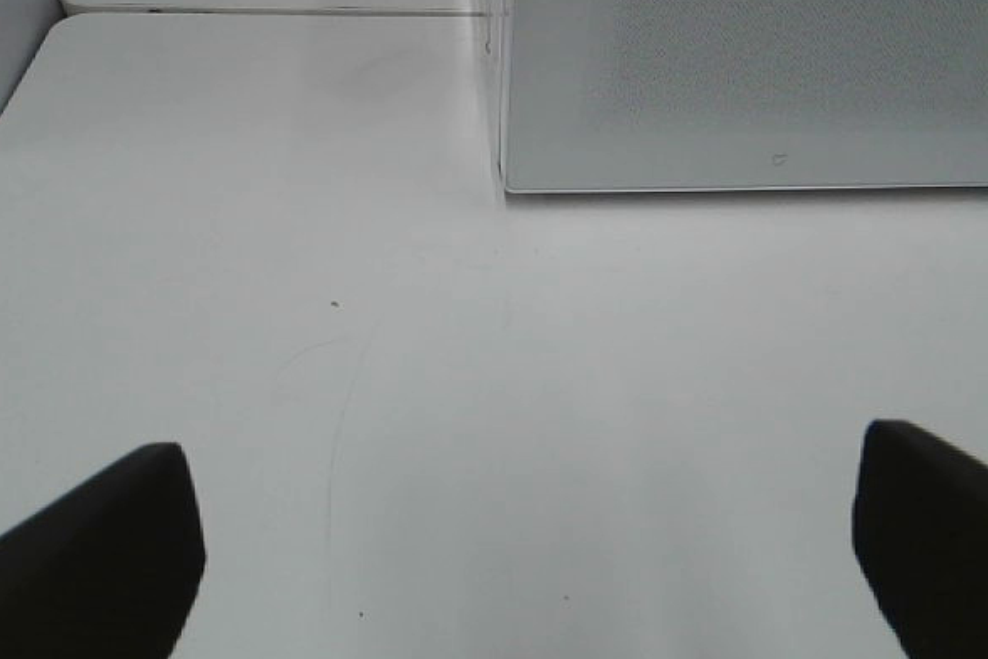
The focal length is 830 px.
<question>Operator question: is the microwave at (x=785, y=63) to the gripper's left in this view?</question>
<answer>No.</answer>
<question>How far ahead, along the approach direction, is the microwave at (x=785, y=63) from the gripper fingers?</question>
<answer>Roughly 39.5cm ahead of the tips.</answer>
